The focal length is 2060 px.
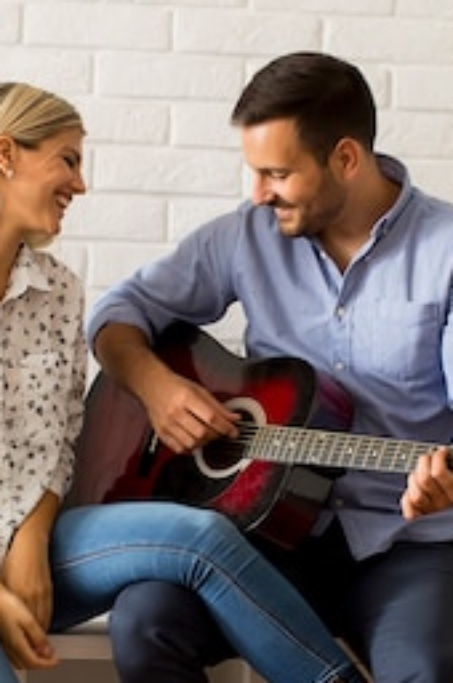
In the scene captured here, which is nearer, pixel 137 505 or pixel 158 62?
pixel 137 505

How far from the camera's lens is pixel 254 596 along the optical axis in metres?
2.72

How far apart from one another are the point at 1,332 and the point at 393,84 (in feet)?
3.05

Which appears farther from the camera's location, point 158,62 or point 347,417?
point 158,62

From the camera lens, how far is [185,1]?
3460 mm

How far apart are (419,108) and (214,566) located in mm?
1091

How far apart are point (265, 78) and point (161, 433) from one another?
1.77 ft

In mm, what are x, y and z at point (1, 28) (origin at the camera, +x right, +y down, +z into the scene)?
(-374, -520, 3419)

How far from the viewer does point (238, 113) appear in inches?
118

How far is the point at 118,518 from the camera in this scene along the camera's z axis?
2828 millimetres

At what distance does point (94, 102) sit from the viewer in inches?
135

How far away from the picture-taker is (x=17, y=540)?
111 inches

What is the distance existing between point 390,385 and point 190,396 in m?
0.29

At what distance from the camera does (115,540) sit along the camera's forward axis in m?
2.81

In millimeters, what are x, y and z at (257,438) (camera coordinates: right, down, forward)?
(43, 137, 2890)

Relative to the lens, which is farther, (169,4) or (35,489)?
(169,4)

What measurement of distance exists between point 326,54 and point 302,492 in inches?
30.2

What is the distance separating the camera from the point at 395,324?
297 centimetres

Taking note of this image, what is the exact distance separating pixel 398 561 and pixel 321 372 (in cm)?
30

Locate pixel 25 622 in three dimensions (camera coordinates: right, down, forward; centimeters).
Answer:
(-27, 38, 275)

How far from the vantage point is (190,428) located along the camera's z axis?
292cm
